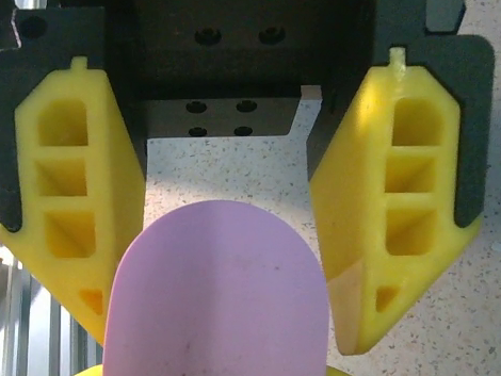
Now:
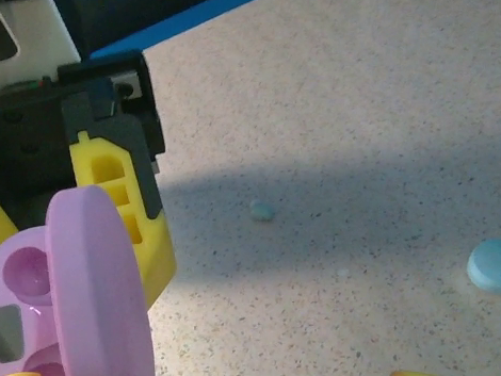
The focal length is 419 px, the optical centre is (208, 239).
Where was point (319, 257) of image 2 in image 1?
hidden
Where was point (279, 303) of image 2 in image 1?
hidden
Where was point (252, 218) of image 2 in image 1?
hidden
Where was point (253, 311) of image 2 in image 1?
hidden
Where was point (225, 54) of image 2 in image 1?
out of view
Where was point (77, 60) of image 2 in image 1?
out of view
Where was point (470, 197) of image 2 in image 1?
out of view
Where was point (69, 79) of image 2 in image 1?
out of view
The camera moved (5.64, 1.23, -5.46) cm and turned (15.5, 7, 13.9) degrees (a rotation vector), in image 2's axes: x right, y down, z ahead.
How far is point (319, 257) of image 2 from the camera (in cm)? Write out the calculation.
In image 1: hidden, so can't triangulate
Estimated depth ≈ 37.4 cm
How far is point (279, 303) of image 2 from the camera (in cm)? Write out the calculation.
In image 1: hidden, so can't triangulate
Estimated depth ≈ 35.9 cm
